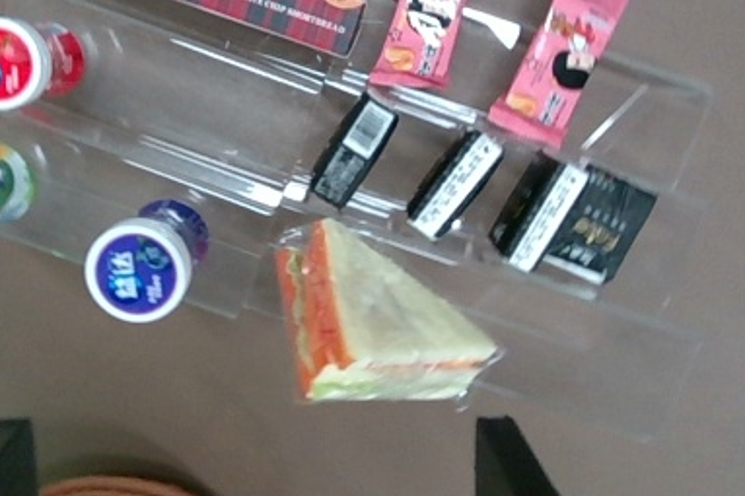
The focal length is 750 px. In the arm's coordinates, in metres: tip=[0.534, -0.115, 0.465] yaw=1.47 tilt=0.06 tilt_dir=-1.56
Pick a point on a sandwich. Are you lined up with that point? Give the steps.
Sandwich: at (376, 318)
Where the gripper would land: (326, 182)
Error right in the picture ≈ 0.030 m
Error up in the picture ≈ -0.063 m
Picture right, in the arm's axes = (cos(yaw), sin(yaw)) = (cos(1.47), sin(1.47)) = (0.101, 0.995)
Picture up, in the arm's axes = (-sin(yaw), cos(yaw)) = (-0.995, 0.101)
Move = error right * picture right + error up * picture up = 0.030 * (0.101, 0.995) + (-0.063) * (-0.995, 0.101) = (0.066, 0.023) m
New position = tip + move = (0.534, -0.115) + (0.066, 0.023) = (0.600, -0.092) m
Length of the move = sqrt(0.066^2 + 0.023^2) = 0.070 m
Lined up (within 0.02 m)? 0.070 >= 0.02, so no
